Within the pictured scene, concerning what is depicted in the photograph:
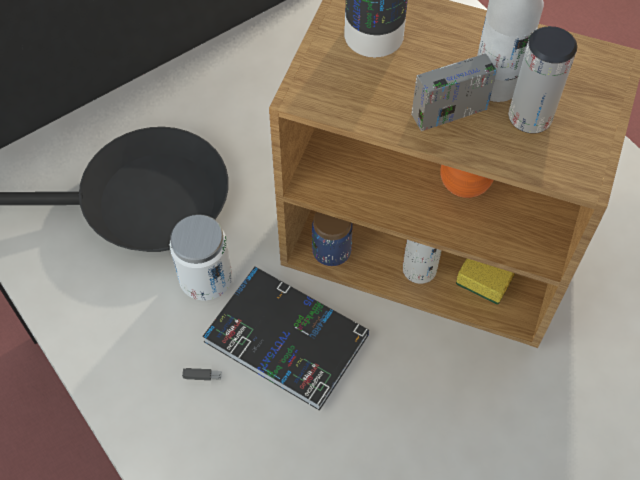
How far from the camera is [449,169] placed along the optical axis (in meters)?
1.267

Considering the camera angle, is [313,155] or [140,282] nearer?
[313,155]

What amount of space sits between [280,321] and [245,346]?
6.5 cm

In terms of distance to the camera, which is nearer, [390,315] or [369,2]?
[369,2]

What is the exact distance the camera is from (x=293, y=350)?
139.2cm

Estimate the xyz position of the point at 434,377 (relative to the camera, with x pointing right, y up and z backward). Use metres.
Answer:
(0.170, -0.204, -1.392)

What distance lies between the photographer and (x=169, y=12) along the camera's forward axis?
63.44 inches

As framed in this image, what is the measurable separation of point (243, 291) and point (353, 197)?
25.2 centimetres

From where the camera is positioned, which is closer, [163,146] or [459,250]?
[459,250]

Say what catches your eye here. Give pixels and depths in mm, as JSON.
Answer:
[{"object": "jar", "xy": [201, 257], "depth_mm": 1346}, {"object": "can", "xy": [542, 78], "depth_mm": 1037}]

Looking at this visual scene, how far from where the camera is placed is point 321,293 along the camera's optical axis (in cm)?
146.3

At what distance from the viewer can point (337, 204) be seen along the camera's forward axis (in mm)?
1303

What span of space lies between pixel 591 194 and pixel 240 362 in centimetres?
58.6

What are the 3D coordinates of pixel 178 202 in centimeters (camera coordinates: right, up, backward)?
(-23.2, 6.2, -154.3)

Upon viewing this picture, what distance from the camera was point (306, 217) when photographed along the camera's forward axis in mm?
1510

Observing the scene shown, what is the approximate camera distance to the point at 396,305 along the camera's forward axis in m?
1.452

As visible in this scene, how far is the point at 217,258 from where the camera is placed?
1.367m

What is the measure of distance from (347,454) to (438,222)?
0.353 meters
